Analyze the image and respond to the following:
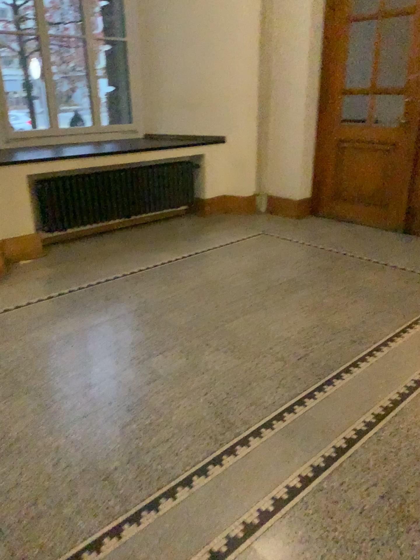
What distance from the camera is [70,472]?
188cm

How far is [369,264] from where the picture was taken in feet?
13.4

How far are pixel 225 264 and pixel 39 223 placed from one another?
1834 mm

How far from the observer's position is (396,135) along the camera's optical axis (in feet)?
15.4

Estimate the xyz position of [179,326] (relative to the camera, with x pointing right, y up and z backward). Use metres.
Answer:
(-0.20, -0.35, -3.07)

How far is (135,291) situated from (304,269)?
4.82 ft

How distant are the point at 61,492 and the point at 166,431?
51 cm

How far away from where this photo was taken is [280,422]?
2152 millimetres

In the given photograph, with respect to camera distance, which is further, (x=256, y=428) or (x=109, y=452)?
(x=256, y=428)

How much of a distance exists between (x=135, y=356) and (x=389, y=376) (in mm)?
1422

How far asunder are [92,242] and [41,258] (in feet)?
1.89

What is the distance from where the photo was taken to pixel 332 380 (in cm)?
245

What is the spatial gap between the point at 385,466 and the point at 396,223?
3525 mm

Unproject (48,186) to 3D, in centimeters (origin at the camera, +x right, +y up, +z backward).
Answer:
(-153, 84, -440)

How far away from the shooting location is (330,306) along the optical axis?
3314 mm

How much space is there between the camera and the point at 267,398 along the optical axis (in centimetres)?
233

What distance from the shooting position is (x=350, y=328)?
9.86ft

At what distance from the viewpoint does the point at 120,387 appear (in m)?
2.44

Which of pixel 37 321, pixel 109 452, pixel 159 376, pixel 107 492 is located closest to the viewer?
pixel 107 492

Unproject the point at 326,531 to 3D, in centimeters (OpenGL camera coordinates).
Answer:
(41, -90, -162)

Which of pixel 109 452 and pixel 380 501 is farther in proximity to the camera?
pixel 109 452

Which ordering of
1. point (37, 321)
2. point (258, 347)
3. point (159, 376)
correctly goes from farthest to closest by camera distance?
point (37, 321), point (258, 347), point (159, 376)

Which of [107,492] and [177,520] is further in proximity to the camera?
[107,492]
